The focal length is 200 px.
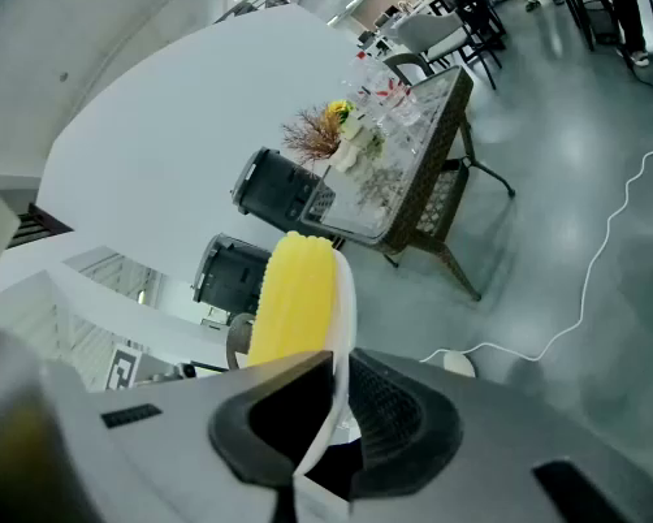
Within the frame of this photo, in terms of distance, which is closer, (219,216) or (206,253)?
(206,253)

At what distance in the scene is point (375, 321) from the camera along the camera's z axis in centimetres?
116.2

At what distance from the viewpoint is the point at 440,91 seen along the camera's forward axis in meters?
0.41

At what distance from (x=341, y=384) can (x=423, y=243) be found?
53.4cm

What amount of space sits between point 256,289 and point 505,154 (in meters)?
1.97

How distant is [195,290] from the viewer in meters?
1.43

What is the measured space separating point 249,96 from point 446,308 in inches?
100.75

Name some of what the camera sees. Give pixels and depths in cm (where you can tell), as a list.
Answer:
- corn (295, 301): 12.8 cm
- plate (344, 321)

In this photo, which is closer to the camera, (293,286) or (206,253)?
(293,286)

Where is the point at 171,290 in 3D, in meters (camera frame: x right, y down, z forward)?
(-2.747, 0.518, 3.011)

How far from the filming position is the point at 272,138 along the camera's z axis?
186.1 centimetres

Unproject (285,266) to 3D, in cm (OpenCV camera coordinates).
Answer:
(-2.9, 0.3, 13.6)

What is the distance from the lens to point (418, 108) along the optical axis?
0.42 m

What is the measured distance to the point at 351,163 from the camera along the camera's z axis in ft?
2.17

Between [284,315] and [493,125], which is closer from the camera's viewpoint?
[284,315]

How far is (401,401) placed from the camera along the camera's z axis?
2.56 inches

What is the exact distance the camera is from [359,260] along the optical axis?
1519 mm

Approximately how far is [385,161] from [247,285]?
1.43m
